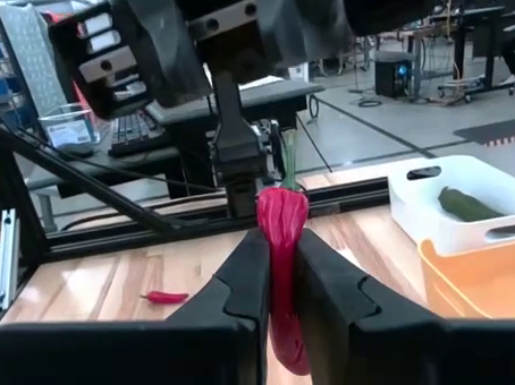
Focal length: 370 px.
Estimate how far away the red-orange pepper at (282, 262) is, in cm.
10.4
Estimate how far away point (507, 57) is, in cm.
467.3
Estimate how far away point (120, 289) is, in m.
0.527
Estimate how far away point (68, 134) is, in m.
1.057
